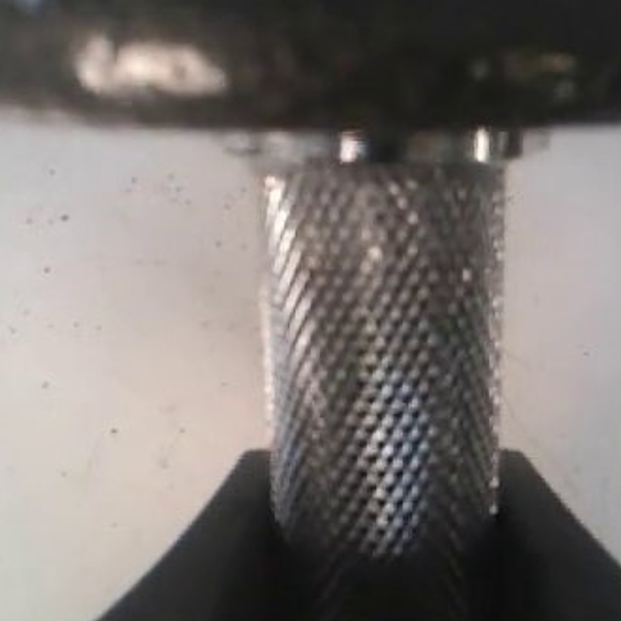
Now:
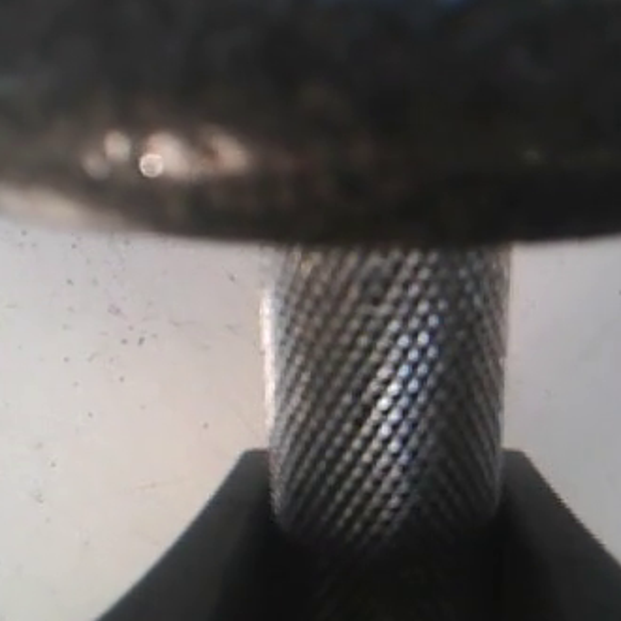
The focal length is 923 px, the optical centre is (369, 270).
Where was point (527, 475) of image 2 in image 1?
on the gripper
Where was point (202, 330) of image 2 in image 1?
hidden
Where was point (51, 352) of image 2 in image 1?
[194, 315]
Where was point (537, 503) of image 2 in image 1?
on the gripper
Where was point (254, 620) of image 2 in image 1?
on the gripper
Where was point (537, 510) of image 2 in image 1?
on the gripper
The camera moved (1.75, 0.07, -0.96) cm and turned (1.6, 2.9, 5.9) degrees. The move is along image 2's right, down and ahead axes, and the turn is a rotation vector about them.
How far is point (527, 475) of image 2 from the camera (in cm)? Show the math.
Match in image 1: it moves with the camera, so can't triangulate
Estimated depth ≈ 10.9 cm
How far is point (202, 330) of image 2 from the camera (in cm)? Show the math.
Match in image 1: hidden, so can't triangulate
Estimated depth ≈ 14.4 cm
